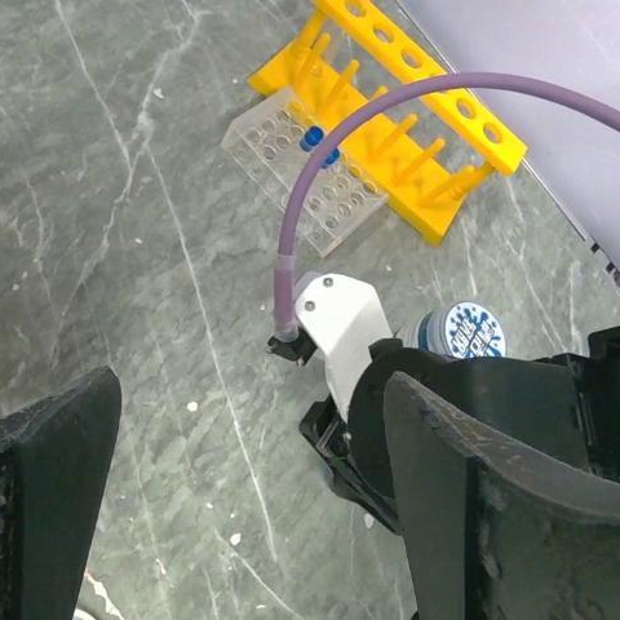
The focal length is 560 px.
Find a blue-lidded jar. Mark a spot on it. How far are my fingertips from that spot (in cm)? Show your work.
Where the fingertips would meet: at (250, 379), depth: about 14.9 cm
Blue-lidded jar: at (459, 332), depth: about 42.2 cm
Ahead = object depth - fingertip depth = 42.2 - 14.9 = 27.3 cm
Right of the fingertips: about 14.6 cm
Down from the fingertips: about -0.3 cm
Distance = sqrt(ahead^2 + right^2 + down^2) = sqrt(27.3^2 + 14.6^2 + (-0.3)^2) = 31.0 cm
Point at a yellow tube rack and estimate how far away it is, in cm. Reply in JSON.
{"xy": [425, 190], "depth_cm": 54.0}
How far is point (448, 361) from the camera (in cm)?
19.5
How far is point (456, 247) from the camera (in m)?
0.549
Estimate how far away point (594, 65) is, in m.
0.583
